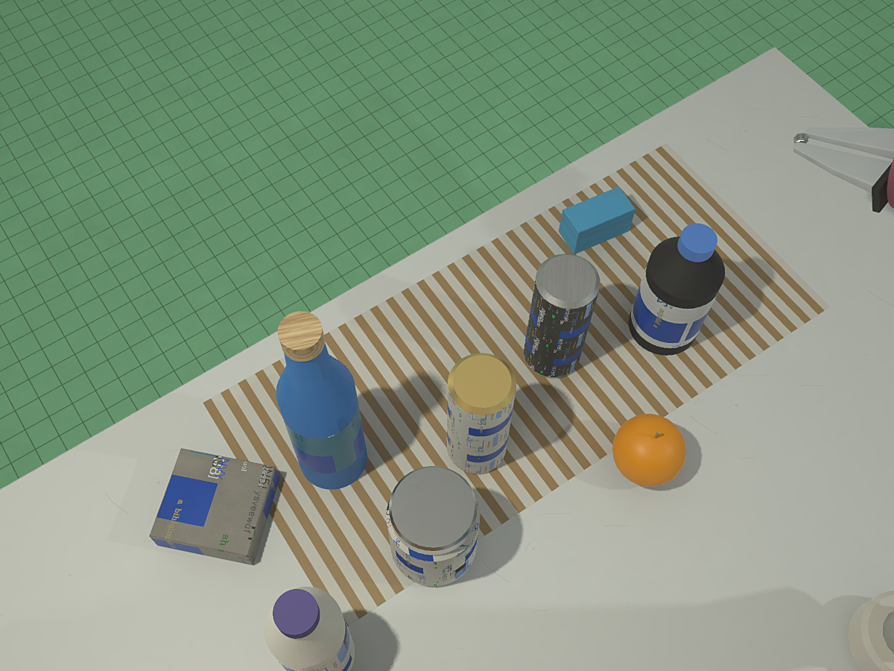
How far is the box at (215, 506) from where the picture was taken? 31.1 inches from the camera.
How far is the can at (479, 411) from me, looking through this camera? 28.3 inches from the camera.
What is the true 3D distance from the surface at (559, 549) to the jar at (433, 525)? I'd say 5.8 inches.
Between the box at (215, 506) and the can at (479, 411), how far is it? The distance is about 9.6 inches.
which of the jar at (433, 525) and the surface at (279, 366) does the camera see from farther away The surface at (279, 366) is the more distant one.
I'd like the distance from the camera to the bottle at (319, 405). About 27.3 inches from the camera.
